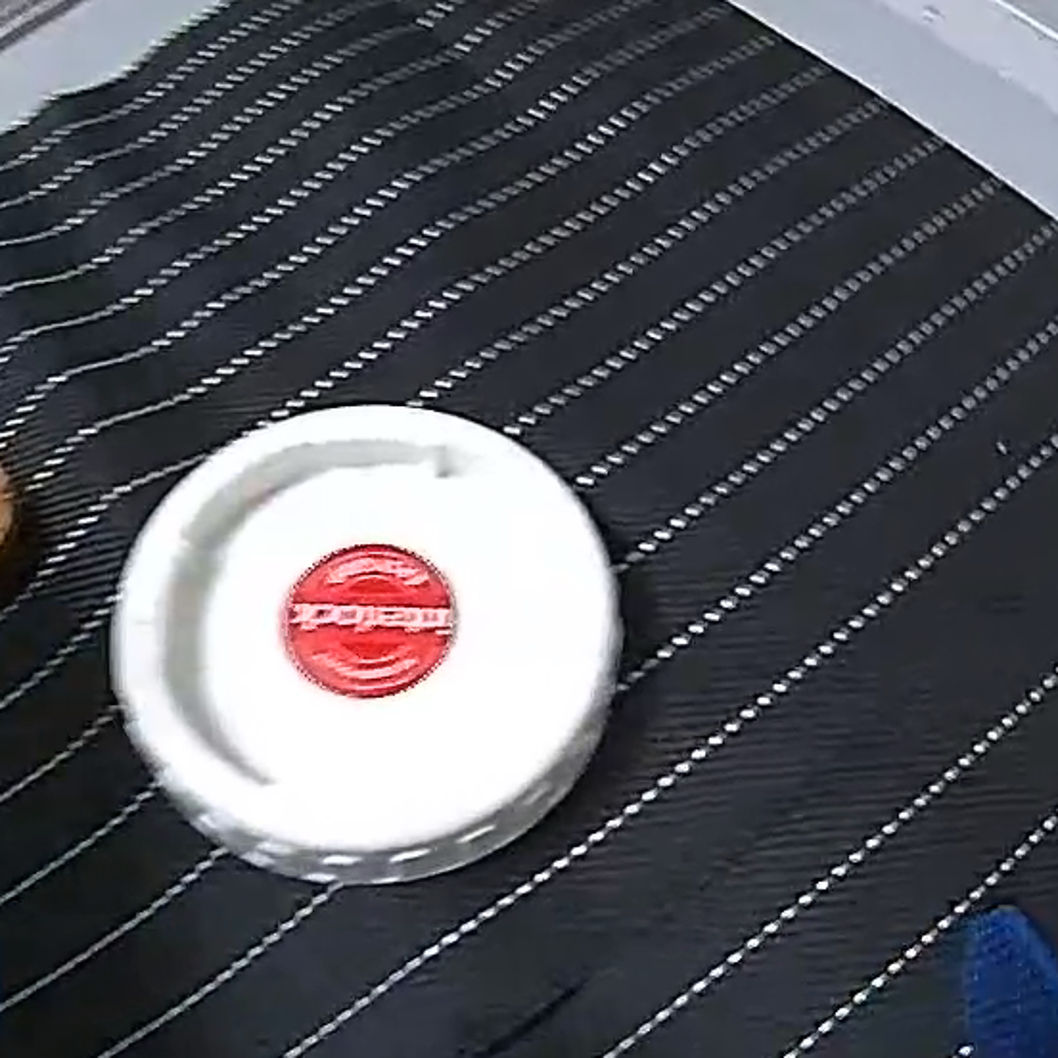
> After spinning the image half a turn, is the white lid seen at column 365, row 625 on the left-hand side? Answer in JSON.
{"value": "no"}
> Should someone behind the camera, looking the same way, grab the white lid with their right or left hand if they want to reach across their body? Answer in JSON.
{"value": "right"}
